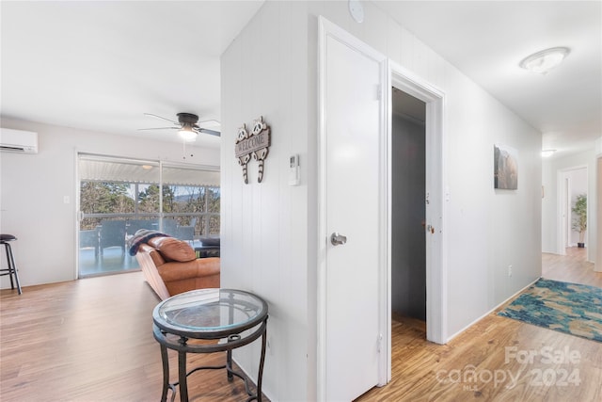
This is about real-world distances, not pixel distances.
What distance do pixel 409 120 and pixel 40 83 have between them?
151 inches

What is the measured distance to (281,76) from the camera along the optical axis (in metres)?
1.50

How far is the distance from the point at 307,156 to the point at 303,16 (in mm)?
707

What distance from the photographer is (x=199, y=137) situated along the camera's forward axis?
499 centimetres

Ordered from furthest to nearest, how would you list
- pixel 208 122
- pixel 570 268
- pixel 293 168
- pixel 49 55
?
pixel 570 268, pixel 208 122, pixel 49 55, pixel 293 168

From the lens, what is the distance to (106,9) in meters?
1.71

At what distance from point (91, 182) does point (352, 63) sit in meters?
5.10

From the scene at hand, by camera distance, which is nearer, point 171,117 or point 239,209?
point 239,209

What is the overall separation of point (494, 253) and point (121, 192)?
5864 millimetres

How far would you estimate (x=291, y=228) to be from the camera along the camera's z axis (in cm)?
144

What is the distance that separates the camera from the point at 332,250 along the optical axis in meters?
1.44

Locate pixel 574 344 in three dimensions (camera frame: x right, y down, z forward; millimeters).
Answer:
(2261, 1183, 2221)

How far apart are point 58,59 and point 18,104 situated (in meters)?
1.80

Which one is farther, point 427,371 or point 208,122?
point 208,122

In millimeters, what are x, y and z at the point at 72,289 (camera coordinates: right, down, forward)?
(-3255, 1262, 3830)

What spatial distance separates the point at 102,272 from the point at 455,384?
5353 mm

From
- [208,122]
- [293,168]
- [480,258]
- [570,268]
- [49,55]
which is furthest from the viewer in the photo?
[570,268]

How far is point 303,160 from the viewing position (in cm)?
136

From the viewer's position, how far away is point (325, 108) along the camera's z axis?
1.40 m

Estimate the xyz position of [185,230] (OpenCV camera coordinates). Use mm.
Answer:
(-2484, 629, 5785)

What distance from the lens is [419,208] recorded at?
2801 millimetres

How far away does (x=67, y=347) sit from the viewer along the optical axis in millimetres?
2217

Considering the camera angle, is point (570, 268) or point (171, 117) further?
point (570, 268)
